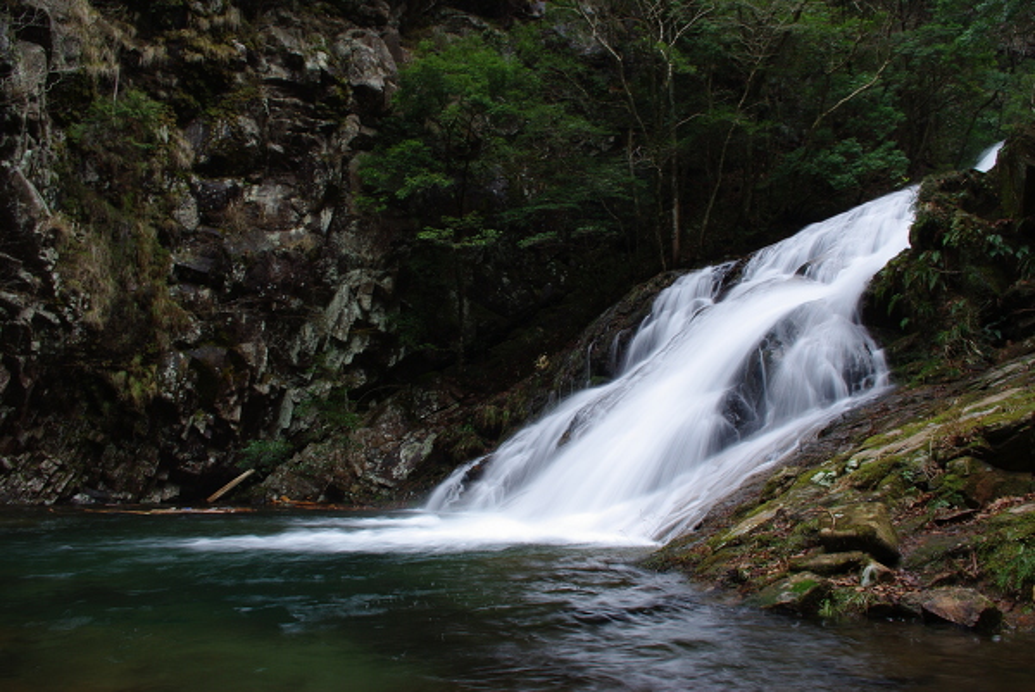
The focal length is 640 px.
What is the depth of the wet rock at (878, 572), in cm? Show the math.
Opposite edges: (860, 574), (893, 574)
Actual size ≈ 19.0 cm
Size in the image = 893 - 860 = 33 px
Distance from the camera = focal length × actual size / size in the image = 640 × 19.0 / 33 = 368.5 cm
